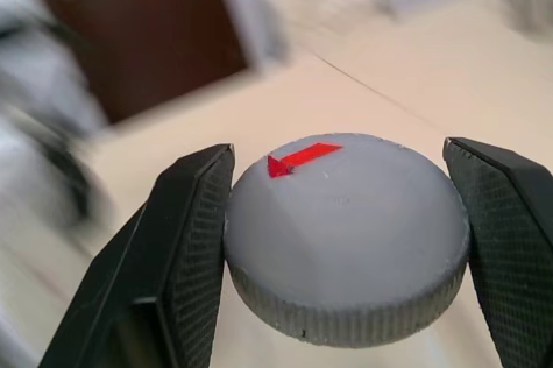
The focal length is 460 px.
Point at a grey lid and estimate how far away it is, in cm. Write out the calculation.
Location: (345, 231)
Edge pixels: (224, 240), (469, 240)
Span in the image = 469 - 224 = 245 px
Physical span ≈ 4.3 cm
Depth = focal length * physical span / span in the image = 460 * 4.3 / 245 = 8.1 cm
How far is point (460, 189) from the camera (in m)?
0.094
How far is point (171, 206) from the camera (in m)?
0.069
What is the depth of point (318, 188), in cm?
9.0
